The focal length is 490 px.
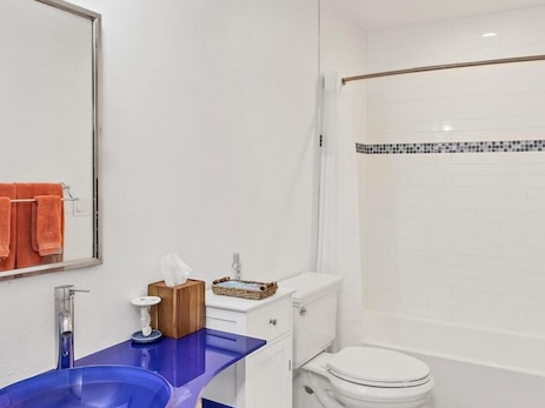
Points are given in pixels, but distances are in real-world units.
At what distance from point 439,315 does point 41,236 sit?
9.43 feet

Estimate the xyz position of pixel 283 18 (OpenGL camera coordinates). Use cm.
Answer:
(6, 104, -271)

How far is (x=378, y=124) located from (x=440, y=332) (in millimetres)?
1614

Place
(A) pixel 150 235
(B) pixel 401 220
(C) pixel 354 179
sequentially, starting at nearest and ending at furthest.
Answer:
(A) pixel 150 235
(C) pixel 354 179
(B) pixel 401 220

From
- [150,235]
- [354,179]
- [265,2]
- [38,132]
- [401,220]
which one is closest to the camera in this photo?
[38,132]

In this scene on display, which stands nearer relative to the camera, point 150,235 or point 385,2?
point 150,235

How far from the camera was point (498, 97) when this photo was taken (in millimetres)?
3285

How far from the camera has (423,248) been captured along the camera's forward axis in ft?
11.8

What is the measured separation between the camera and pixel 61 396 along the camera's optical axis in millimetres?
1387

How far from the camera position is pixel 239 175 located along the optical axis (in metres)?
2.40

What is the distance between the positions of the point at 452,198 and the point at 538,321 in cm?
99

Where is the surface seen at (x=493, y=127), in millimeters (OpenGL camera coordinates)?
(1540, 532, -3304)

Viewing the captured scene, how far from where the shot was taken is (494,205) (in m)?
3.31

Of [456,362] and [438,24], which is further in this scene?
[438,24]

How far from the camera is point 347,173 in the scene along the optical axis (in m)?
3.00

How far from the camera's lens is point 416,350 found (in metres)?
2.93

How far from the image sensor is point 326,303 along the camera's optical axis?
2.72m

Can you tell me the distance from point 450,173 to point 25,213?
282cm

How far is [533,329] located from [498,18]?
2.14 meters

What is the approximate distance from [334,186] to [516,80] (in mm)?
1494

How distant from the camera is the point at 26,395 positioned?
1335mm

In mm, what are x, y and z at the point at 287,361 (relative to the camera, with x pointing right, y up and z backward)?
(69, -689, -2168)

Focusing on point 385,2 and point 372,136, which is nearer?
point 385,2
